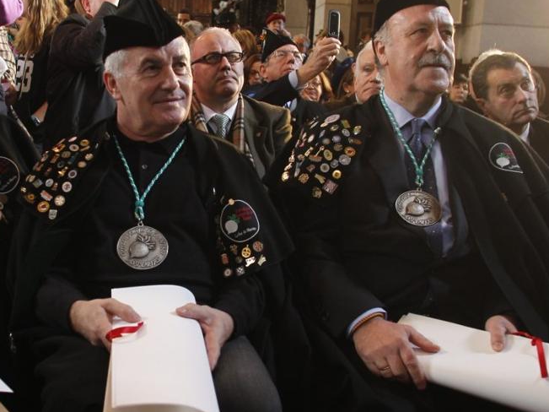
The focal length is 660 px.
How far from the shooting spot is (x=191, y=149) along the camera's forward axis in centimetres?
236

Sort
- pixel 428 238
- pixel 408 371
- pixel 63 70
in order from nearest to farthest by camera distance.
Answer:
1. pixel 408 371
2. pixel 428 238
3. pixel 63 70

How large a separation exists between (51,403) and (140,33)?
1.24 metres

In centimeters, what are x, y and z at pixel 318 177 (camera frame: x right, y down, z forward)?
(15, -10, 238)

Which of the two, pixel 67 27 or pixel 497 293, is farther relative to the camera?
pixel 67 27

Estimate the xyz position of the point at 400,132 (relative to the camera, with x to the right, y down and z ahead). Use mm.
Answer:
(445, -263, 2472)

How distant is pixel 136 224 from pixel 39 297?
40cm

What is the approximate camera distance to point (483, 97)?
362cm

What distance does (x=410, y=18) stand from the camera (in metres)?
2.44

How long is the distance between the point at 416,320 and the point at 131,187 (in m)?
1.02

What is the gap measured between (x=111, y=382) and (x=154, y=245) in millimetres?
677

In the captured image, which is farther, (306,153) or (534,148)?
(534,148)

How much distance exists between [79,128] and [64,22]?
2.01ft

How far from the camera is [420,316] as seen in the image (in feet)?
7.21

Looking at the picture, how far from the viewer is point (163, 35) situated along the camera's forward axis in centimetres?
223

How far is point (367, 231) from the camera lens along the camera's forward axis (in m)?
2.36

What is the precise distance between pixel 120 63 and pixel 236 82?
4.21 ft

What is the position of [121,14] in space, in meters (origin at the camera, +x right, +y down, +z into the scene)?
(-0.52, -0.65, 2.19)

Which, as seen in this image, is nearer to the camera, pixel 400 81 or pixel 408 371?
pixel 408 371

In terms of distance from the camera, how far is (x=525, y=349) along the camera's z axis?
194 cm

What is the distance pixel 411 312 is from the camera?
7.51 feet

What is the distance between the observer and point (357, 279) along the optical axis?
2328 millimetres

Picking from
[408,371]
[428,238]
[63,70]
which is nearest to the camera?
[408,371]
